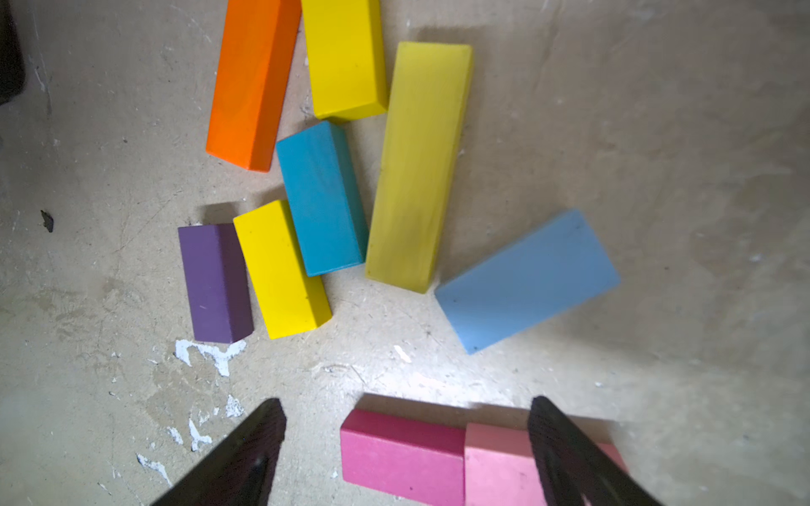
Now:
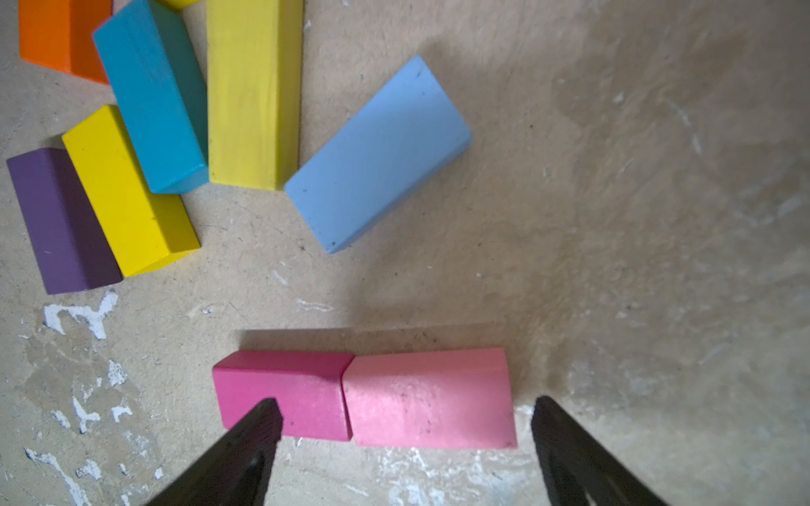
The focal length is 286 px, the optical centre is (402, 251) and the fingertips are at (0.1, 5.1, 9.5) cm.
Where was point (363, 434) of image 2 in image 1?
[475, 499]
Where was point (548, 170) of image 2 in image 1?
[678, 307]
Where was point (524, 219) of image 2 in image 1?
[649, 344]
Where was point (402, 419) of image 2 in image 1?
[516, 494]
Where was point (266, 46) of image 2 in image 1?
[435, 179]
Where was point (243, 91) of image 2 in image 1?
[407, 210]
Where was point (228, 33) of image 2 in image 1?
[401, 164]
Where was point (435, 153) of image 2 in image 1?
[585, 292]
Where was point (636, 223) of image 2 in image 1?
[761, 366]
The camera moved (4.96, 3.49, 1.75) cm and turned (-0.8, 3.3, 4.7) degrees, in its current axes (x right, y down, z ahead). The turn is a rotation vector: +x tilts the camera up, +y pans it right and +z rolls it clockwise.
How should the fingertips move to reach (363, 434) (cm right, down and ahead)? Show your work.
In image 1: (475, 499)
Lens distortion: small
Corrected for the turn = (475, 499) rotated by (0.8, -3.3, -4.7) degrees = (476, 483)
Disparity in x = 476 - 363 = 113 px
Pixels from centre = 476 - 402 = 74 px
Depth = (focal length × move right - pixels from centre × move ahead) / disparity = (286 × 4.96 - 74 × 1.75) / 113 = (1418.56 - 129.5) / 113 = 1289.06 / 113 = 11.4 cm
Right of the camera ≈ -1.6 cm
Down from the camera ≈ 6.8 cm
Offset = (right, down, depth) - fingertips = (-1.6, 6.8, 11.4) - (0.1, 5.1, 9.5) = (-1.7, 1.7, 1.9) cm
Between the fingers? no
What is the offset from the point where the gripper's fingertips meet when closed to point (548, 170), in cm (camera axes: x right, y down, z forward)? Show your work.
In image 1: (678, 307)
Lens distortion: small, but non-square pixels can throw off triangulation
Depth ≈ 9.5 cm
Right of the camera ≈ 4.8 cm
Down from the camera ≈ -2.5 cm
Offset = (right, down, depth) - fingertips = (4.8, -2.5, 9.5) - (0.1, 5.1, 9.5) = (4.7, -7.6, 0.0) cm
Between the fingers? no
